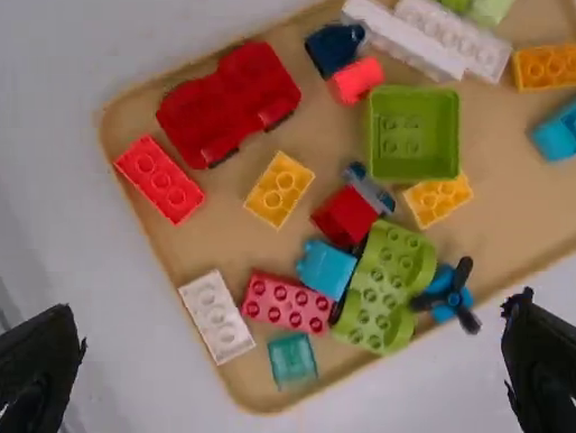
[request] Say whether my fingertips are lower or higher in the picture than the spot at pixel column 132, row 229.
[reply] The fingertips are lower in the picture.
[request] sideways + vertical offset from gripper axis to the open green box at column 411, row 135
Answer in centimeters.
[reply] The sideways and vertical offset from the gripper's axis to the open green box at column 411, row 135 is 8.9 centimeters to the right and 4.7 centimeters down.
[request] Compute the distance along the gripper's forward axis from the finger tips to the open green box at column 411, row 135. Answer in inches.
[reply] Roughly 9.0 inches ahead of the tips.
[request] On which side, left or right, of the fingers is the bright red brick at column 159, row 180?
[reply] Going by the photo, left.
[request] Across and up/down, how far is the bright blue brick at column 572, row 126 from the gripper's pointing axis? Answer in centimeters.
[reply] Move the gripper 21.9 centimeters to the right and 4.7 centimeters down.
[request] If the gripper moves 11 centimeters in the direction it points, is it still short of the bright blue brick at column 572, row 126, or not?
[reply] yes
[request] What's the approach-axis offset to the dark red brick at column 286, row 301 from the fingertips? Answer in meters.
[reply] About 0.173 meters.
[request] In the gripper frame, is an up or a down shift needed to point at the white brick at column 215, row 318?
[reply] In the gripper's own frame, the vertical direction toward the white brick at column 215, row 318 is down.
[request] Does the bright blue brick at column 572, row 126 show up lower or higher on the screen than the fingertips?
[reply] In the picture, the bright blue brick at column 572, row 126 appears higher than the fingertips.
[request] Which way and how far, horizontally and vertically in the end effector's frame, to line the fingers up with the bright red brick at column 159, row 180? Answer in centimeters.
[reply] Aligning the claw with the bright red brick at column 159, row 180 in the tool frame takes 9.4 centimeters to the left and 7.3 centimeters down.
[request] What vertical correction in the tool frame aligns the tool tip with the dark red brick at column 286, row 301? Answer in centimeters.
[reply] For the arm to point straight at the dark red brick at column 286, row 301, its up/down shift in the end effector's frame is 15.4 centimeters down.
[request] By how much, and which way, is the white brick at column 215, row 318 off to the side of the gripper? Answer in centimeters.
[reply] 5.5 centimeters to the left, more or less.
